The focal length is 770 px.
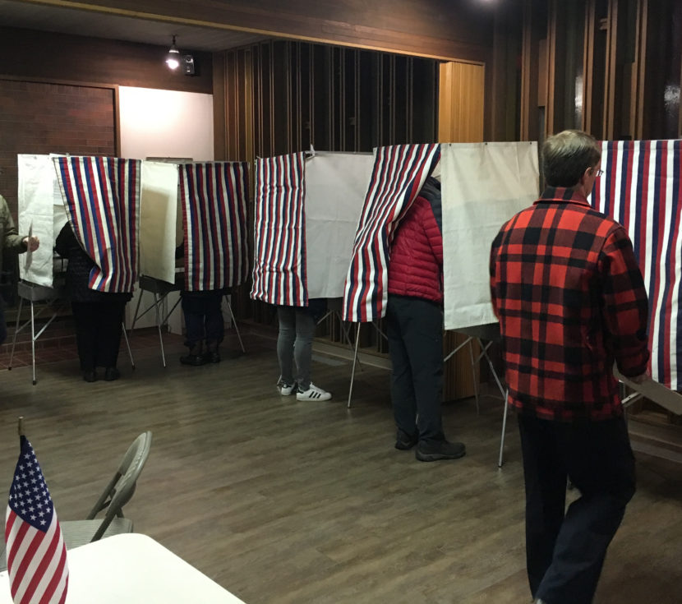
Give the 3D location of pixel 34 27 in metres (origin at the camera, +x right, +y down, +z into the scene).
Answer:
(-2.63, -2.35, 6.63)

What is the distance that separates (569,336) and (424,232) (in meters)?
1.79

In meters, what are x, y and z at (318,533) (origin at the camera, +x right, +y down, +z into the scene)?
(-0.09, 0.94, 3.14)

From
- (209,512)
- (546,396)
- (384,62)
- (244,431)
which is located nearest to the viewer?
(546,396)

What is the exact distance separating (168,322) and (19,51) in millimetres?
2743

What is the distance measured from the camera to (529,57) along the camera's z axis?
461 centimetres

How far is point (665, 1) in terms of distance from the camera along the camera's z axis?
13.0 feet

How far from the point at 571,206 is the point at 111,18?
5295 millimetres

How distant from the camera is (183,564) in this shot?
5.21 ft

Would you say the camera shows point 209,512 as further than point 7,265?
No

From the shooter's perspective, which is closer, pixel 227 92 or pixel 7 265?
pixel 7 265

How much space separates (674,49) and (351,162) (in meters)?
1.89

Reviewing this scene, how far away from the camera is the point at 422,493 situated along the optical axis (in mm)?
3543

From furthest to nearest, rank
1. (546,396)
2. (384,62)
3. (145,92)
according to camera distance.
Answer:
(145,92), (384,62), (546,396)

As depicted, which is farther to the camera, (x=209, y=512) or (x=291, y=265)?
(x=291, y=265)

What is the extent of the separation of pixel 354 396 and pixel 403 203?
1789mm

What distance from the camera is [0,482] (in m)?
3.70

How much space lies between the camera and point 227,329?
7.67 m

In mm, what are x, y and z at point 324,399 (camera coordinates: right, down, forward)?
(-106, 645, 5109)

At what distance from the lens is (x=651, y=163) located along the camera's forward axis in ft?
10.3

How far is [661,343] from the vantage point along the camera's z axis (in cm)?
318

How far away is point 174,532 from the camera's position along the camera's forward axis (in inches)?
124

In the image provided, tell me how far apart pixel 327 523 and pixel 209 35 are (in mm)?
5035
